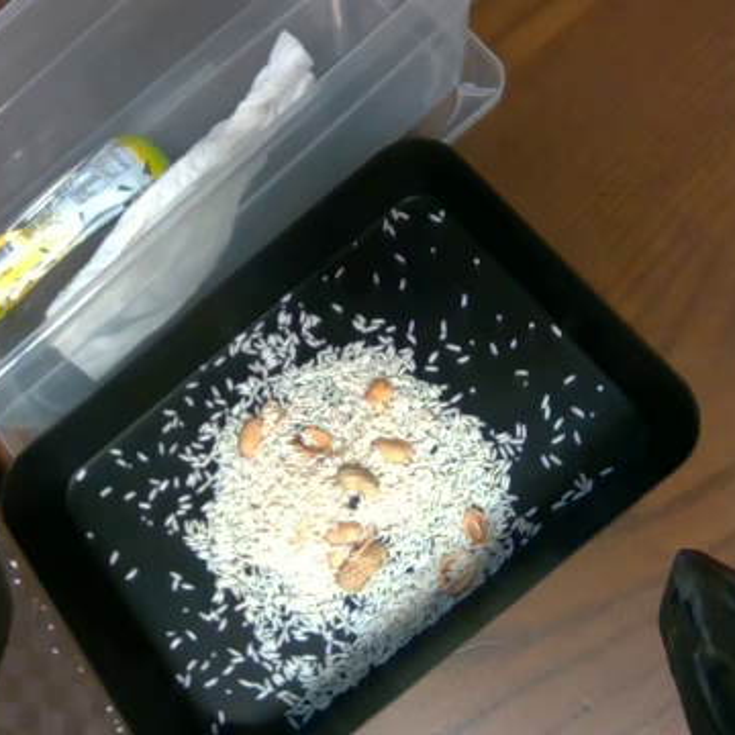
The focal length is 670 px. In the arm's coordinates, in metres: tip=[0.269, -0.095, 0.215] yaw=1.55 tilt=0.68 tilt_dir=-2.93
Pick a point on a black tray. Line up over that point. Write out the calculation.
Black tray: at (417, 211)
Spot straight below the gripper: (418, 546)
Gap right in the picture: about 0.005 m
Gap up in the picture: about 0.165 m
Picture right, in the arm's axes = (cos(yaw), sin(yaw)) = (cos(1.55), sin(1.55)) = (0.021, 1.000)
Picture up, in the arm's axes = (-sin(yaw), cos(yaw)) = (-1.000, 0.021)
Move = gap right * picture right + gap up * picture up = 0.005 * (0.021, 1.000) + 0.165 * (-1.000, 0.021) = (-0.165, 0.008) m
Target = tip + move = (0.269, -0.095) + (-0.165, 0.008) = (0.104, -0.087) m
Length of the move = sqrt((-0.165)^2 + 0.008^2) = 0.165 m
Lined up before moving (within 0.02 m)? 0.165 >= 0.02, so no
